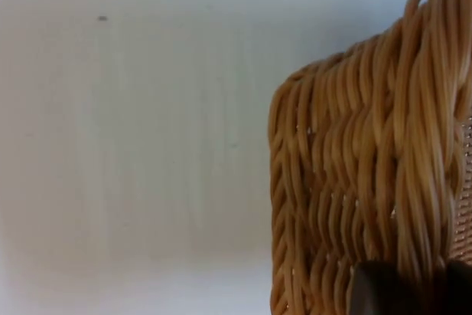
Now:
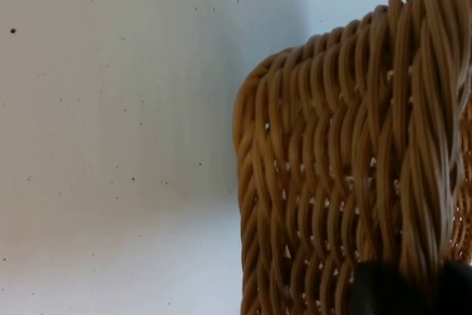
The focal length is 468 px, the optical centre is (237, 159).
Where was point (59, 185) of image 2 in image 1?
[169, 157]
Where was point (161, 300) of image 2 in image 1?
hidden
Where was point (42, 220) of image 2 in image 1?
[157, 190]
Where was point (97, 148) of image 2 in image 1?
[201, 120]
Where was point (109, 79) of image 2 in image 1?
[207, 52]
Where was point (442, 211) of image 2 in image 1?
moved
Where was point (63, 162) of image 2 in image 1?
[170, 137]
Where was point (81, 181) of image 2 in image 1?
[189, 152]
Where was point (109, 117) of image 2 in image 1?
[210, 90]
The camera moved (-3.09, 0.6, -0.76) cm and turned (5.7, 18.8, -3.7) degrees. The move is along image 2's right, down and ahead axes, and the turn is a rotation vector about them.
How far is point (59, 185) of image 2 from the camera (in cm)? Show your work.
Match in image 1: (169, 157)
Lens distortion: small
Without the rotation = (169, 157) rotated by (-5.7, -18.8, 3.7) degrees = (-4, 196)
Disparity in x = -4 − 59 = -63 px
Pixels from centre = -4 − 237 = -241 px
Depth = (focal length × move right − pixels from centre × move ahead) / disparity = (468 × (-3.09) − (-241) × (-0.76)) / (-63) = (-1446.12 − 183.16) / (-63) = -1629.28 / (-63) = 25.9 cm
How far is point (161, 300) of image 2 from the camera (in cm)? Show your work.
Match in image 1: hidden, so can't triangulate
Depth by eye ≈ 30.6 cm
